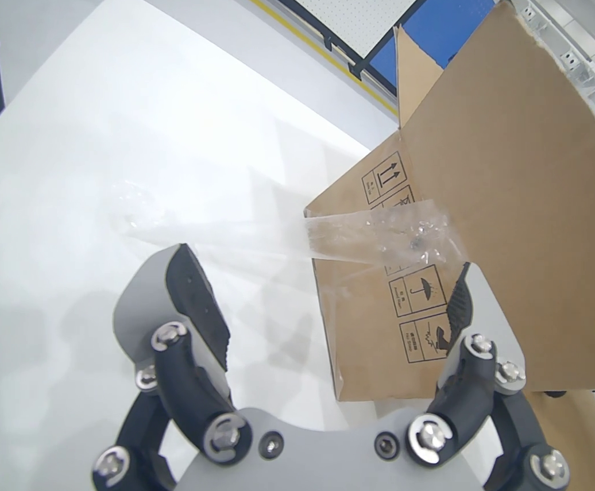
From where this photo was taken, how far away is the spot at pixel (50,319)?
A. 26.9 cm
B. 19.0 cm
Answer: B
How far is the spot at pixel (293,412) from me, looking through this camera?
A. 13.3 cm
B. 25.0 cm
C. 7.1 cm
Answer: B
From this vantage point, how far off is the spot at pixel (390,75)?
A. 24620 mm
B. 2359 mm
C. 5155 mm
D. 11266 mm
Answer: B
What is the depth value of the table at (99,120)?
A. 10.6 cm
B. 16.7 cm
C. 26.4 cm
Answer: C
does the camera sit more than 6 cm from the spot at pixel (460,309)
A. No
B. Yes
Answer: B
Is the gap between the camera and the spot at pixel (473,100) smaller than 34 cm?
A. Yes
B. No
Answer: A
